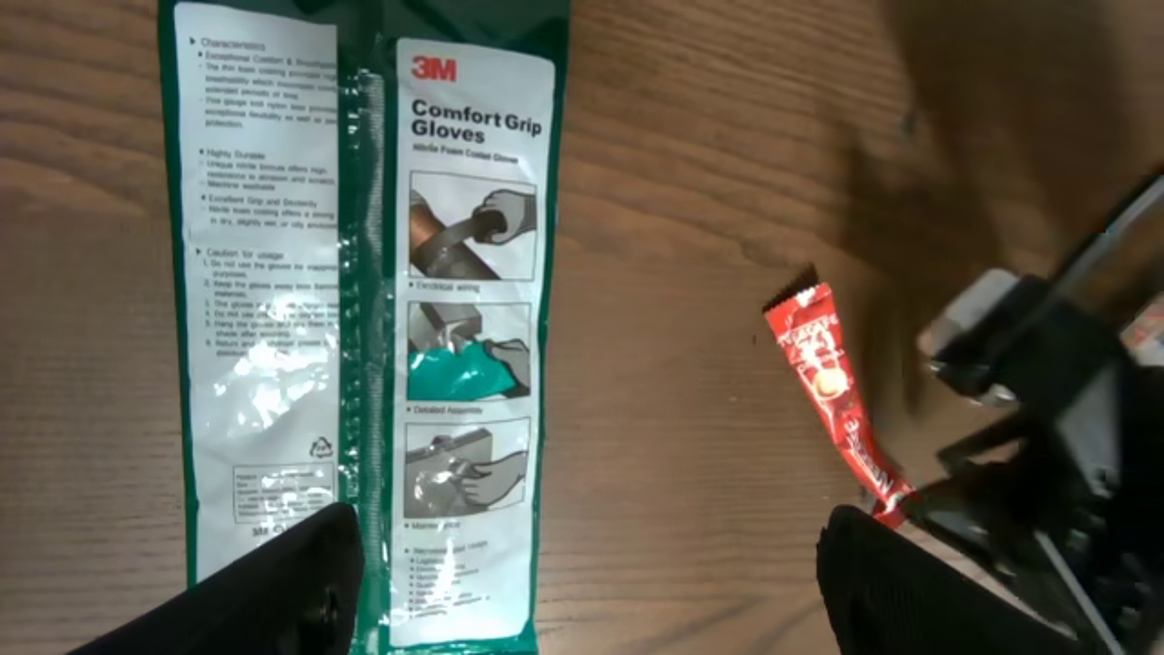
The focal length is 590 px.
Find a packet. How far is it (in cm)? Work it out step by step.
Location: (366, 111)
Edge pixels: (179, 326), (546, 326)
Size in the image = 546 - 179 = 367 px
Physical size ≈ 13.2 cm
Depth = focal length · physical size / size in the image = 590 · 13.2 / 367 = 21.2 cm
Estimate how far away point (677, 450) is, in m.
0.292
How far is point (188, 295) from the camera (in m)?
0.204
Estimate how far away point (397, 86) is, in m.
0.209
